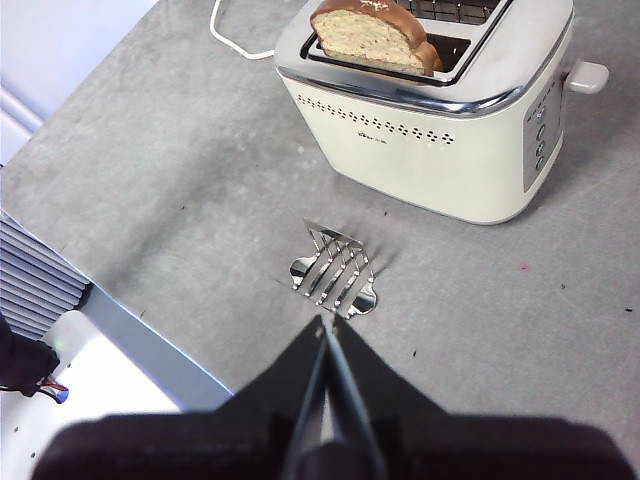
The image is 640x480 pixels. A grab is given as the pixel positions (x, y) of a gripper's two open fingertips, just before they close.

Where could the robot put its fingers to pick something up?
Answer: [[306, 232], [374, 252]]

